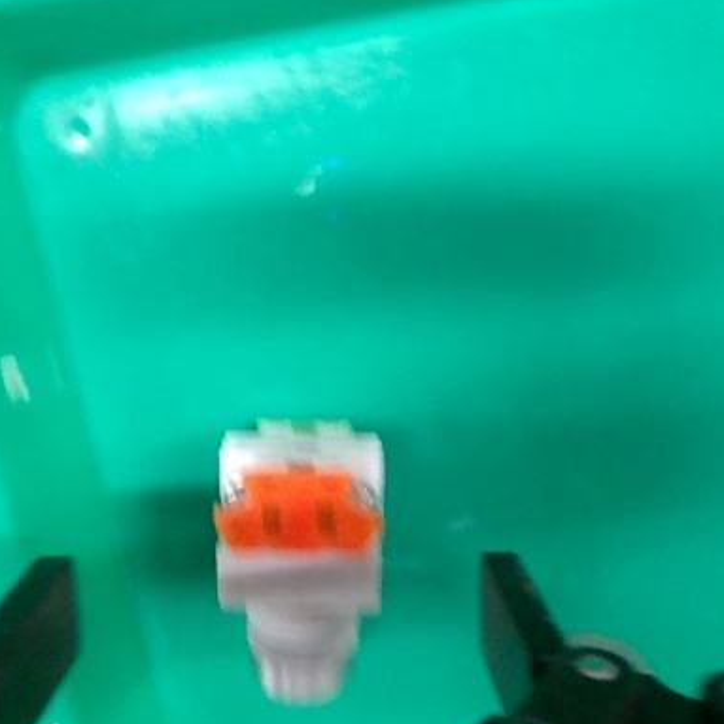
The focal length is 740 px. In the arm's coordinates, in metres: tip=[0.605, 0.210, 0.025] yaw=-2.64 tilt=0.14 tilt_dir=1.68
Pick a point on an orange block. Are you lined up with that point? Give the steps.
Orange block: pixel (301, 541)
Going straight down, the gripper lands at: (281, 606)
Error right in the image: about 0.005 m
Error up in the image: about 0.015 m
Image right, in the arm's axes = (cos(yaw), sin(yaw)) = (cos(-2.64), sin(-2.64)) = (-0.877, -0.481)
Image up, in the arm's axes = (-sin(yaw), cos(yaw)) = (0.481, -0.877)
Move = error right * image right + error up * image up = 0.005 * (-0.877, -0.481) + 0.015 * (0.481, -0.877) = (0.003, -0.016) m
Target = tip + move = (0.605, 0.210) + (0.003, -0.016) = (0.608, 0.194) m
Length of the move = sqrt(0.003^2 + (-0.016)^2) = 0.016 m
Lined up (within 0.02 m)? 0.016 < 0.02, so yes
